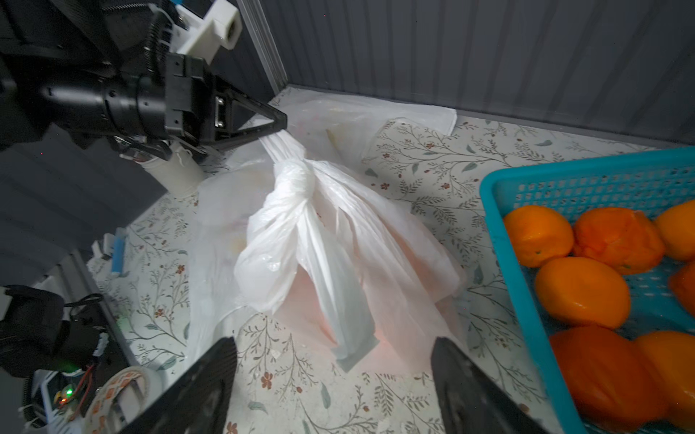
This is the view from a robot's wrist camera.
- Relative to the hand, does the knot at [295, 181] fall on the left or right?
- left
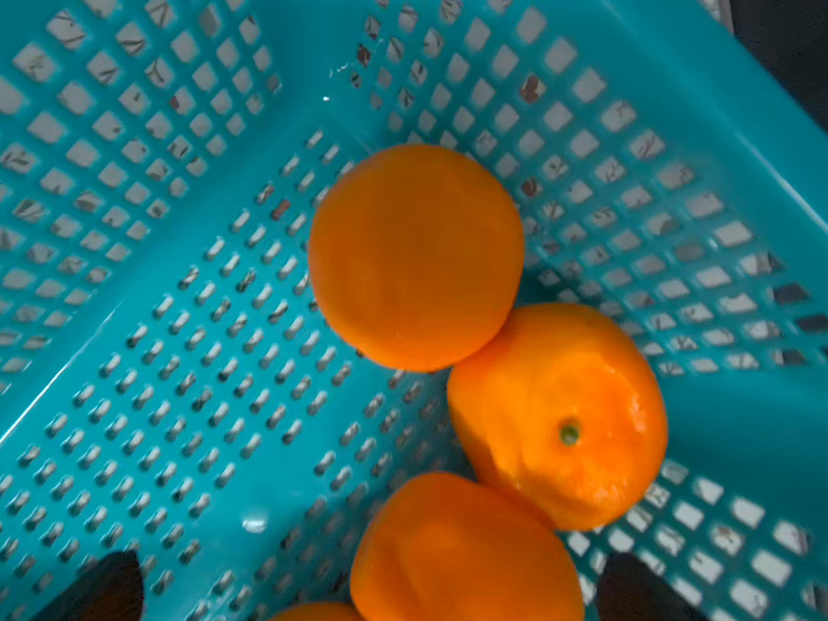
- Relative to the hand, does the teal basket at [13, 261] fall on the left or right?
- left
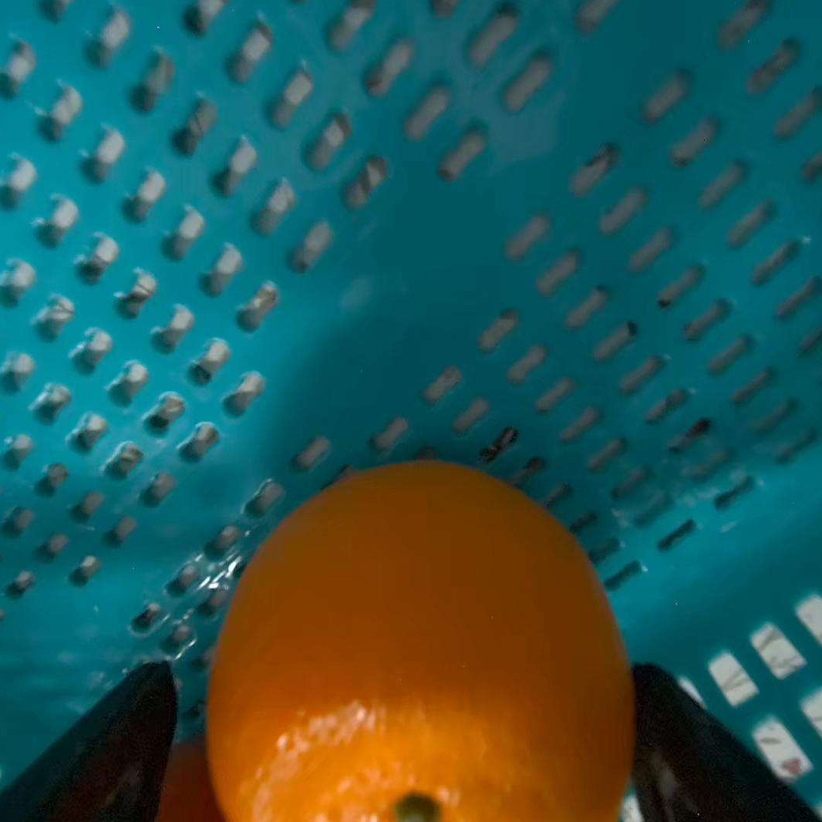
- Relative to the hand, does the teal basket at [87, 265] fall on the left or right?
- left
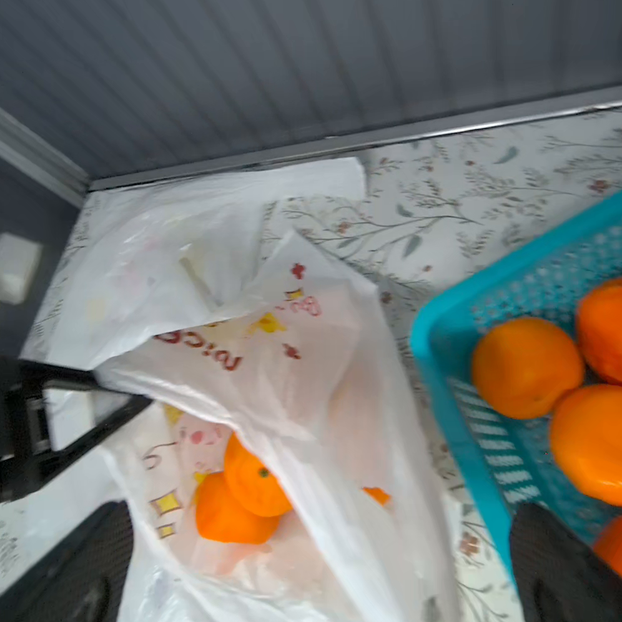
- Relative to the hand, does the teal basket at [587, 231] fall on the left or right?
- right
